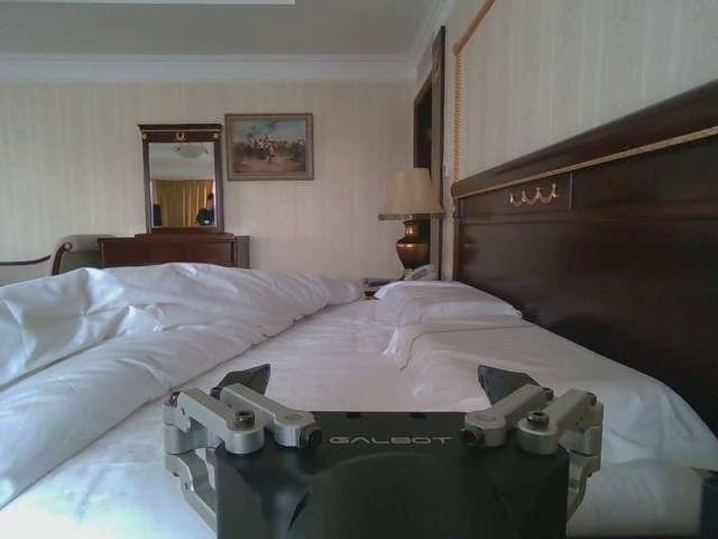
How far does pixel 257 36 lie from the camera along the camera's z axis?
11.393 feet

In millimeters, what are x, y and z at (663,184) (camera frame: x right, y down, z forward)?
(598, -171, 839)

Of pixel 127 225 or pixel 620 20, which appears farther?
pixel 127 225

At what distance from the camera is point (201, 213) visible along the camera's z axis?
400.9 cm

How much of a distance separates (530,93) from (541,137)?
7.71 inches

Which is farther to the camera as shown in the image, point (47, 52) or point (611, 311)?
point (47, 52)

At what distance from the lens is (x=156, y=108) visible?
393.2 cm

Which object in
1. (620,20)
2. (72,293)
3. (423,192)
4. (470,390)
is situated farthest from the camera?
(423,192)

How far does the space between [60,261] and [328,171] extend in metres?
2.291

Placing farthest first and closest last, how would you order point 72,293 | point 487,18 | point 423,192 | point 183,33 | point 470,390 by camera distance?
point 183,33 → point 423,192 → point 487,18 → point 72,293 → point 470,390

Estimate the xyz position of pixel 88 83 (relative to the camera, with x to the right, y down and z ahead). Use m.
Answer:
(-2.382, -1.699, 3.898)

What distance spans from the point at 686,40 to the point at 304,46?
3363 millimetres

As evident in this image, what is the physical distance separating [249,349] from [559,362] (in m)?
0.901

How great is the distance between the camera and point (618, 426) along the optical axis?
684 millimetres

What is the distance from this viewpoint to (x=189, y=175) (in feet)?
13.010

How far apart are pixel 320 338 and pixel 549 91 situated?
3.619ft

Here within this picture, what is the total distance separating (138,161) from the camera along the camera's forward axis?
3977 millimetres

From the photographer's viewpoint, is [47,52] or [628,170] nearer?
[628,170]

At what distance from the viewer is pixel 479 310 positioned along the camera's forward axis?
1512 millimetres

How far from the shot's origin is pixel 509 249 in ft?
5.306

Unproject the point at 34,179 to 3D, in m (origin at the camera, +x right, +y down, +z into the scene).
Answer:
(-2.921, -0.860, 3.975)

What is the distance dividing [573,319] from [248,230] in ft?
10.880

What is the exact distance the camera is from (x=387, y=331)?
1601mm
